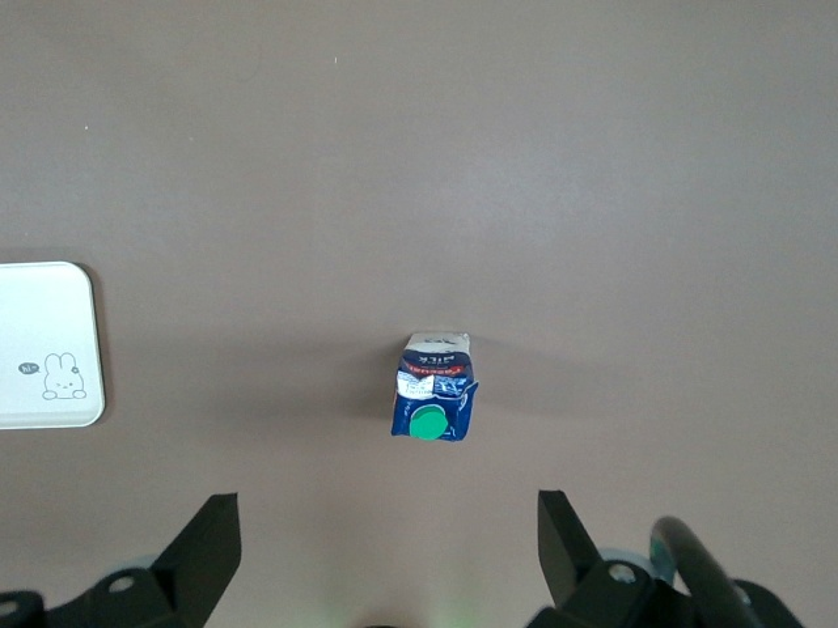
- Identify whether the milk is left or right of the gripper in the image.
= right
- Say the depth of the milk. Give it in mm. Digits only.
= 450
